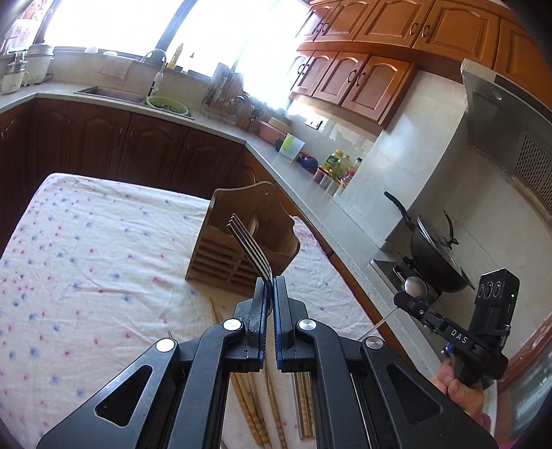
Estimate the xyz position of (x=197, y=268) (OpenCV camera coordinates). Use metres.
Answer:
(-0.124, 0.069, 0.324)

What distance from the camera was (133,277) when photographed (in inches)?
10.74

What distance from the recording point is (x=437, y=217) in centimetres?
79.4

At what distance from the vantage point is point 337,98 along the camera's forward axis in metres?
1.075

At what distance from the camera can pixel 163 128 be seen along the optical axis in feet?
3.302

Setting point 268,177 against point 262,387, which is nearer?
point 262,387

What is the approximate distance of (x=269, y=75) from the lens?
167.1cm

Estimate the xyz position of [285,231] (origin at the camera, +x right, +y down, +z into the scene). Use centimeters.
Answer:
(1.6, 1.1, 37.3)

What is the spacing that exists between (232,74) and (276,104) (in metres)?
0.622

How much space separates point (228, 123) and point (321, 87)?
74.0 cm

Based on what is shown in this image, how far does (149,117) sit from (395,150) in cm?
125.2

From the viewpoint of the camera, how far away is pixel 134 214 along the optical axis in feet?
1.231

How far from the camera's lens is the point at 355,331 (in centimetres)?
43.3

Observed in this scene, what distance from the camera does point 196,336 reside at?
0.260m

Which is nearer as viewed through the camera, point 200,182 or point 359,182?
point 359,182

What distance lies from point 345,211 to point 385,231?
24.5 centimetres

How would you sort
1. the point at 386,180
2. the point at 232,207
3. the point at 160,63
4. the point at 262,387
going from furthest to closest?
the point at 160,63 → the point at 386,180 → the point at 232,207 → the point at 262,387
